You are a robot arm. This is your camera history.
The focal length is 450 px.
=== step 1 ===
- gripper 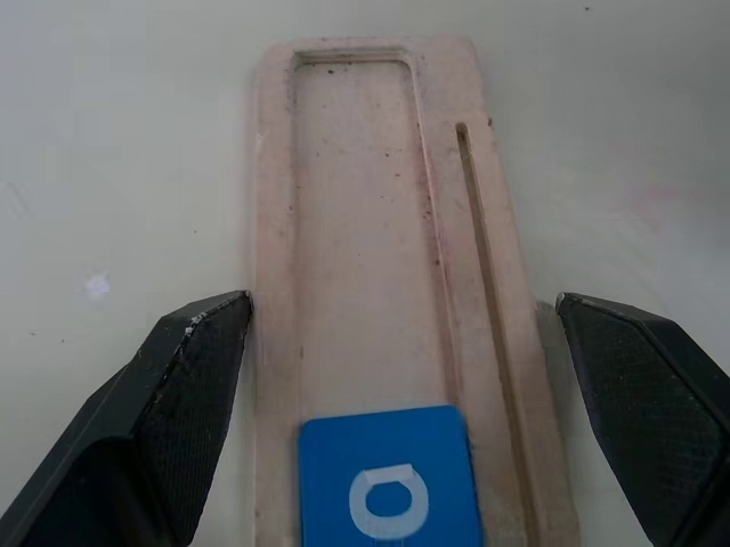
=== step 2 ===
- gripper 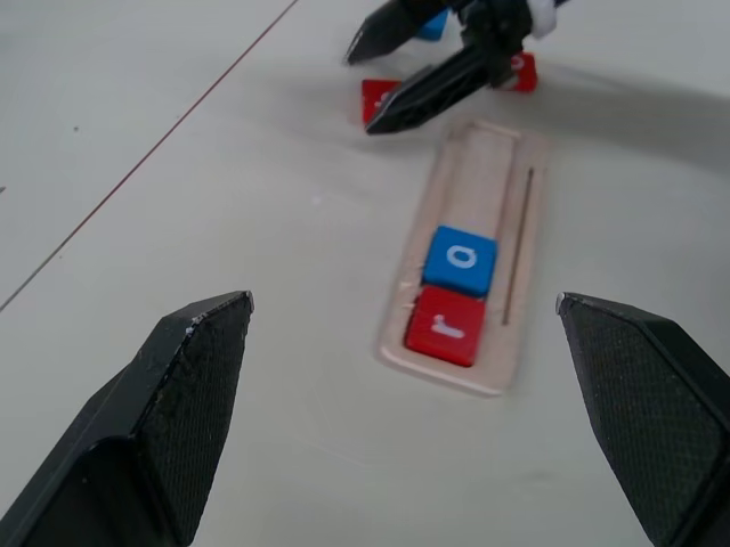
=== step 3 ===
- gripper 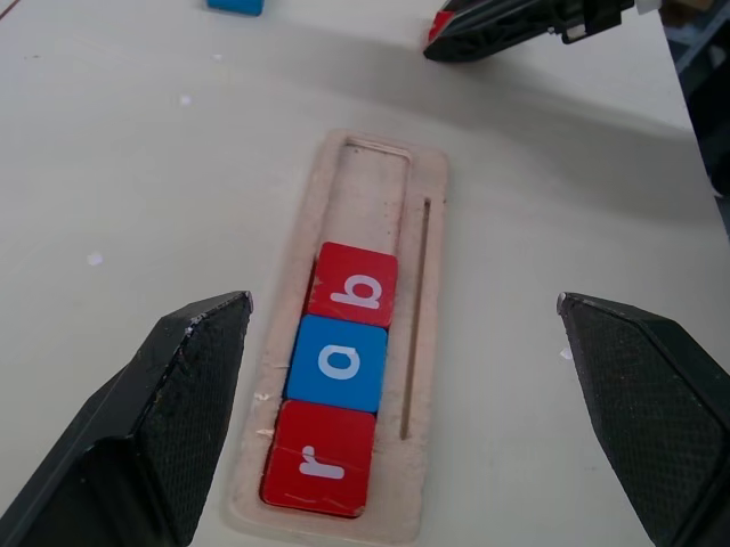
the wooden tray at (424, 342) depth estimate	16.1 centimeters
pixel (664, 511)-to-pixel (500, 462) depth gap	8.2 centimeters
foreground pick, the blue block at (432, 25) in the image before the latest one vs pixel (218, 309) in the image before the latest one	Pixel (218, 309) in the image before the latest one
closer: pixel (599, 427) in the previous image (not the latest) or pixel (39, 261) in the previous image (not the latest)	Pixel (599, 427) in the previous image (not the latest)
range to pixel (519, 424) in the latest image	15.6 centimeters
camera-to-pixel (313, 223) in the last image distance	18.1 centimeters
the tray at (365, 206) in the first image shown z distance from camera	10.9 centimeters
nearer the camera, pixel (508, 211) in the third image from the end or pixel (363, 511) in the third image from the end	Pixel (363, 511) in the third image from the end
